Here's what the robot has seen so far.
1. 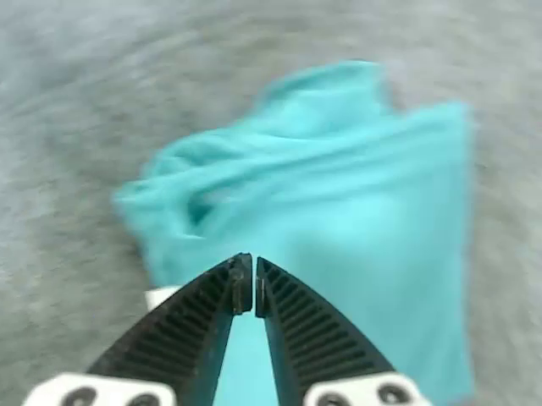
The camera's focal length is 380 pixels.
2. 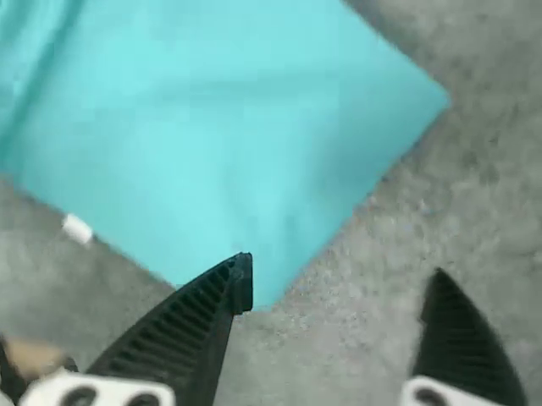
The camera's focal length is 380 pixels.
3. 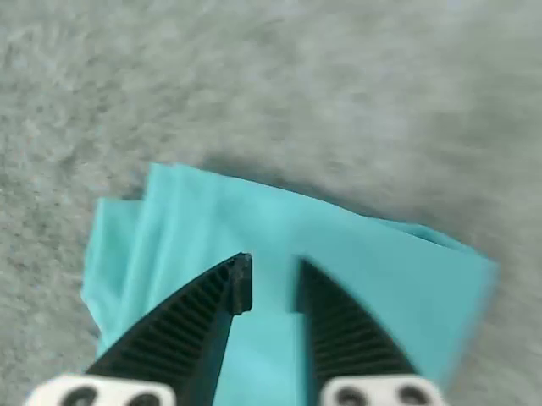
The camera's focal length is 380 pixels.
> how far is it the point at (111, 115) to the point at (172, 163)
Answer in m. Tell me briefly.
About 0.031 meters.
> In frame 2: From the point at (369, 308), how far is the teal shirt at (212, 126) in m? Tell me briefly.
Somewhere around 0.131 meters.
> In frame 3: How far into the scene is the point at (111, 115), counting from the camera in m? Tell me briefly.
I'd estimate 0.161 meters.
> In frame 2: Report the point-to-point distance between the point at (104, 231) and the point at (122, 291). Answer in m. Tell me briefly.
0.038 meters or so.
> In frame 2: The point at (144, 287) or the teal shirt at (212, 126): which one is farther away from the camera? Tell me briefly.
the point at (144, 287)
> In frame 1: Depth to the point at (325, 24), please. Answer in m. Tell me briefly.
Around 0.170 meters.
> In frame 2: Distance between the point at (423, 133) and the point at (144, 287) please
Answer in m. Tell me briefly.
0.167 meters
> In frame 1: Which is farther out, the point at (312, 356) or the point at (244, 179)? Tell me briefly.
The point at (244, 179) is the farther one.
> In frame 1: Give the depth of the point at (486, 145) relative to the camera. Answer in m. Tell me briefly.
0.188 meters, roughly.
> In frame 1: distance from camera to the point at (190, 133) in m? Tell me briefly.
It's 0.175 meters away.
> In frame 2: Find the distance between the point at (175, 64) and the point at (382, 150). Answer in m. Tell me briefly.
My estimate is 0.102 meters.
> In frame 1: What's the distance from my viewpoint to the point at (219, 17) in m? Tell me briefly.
Roughly 0.166 meters.
